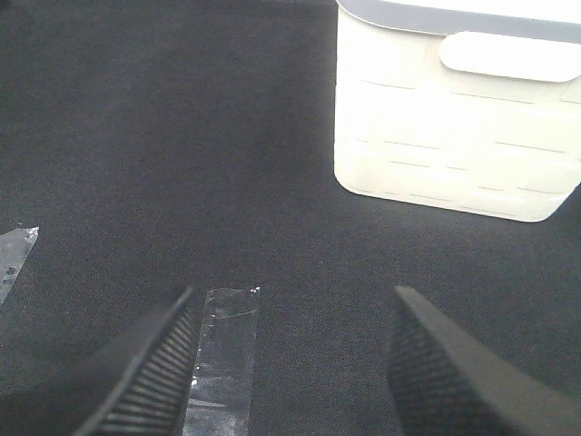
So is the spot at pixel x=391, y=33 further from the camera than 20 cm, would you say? Yep
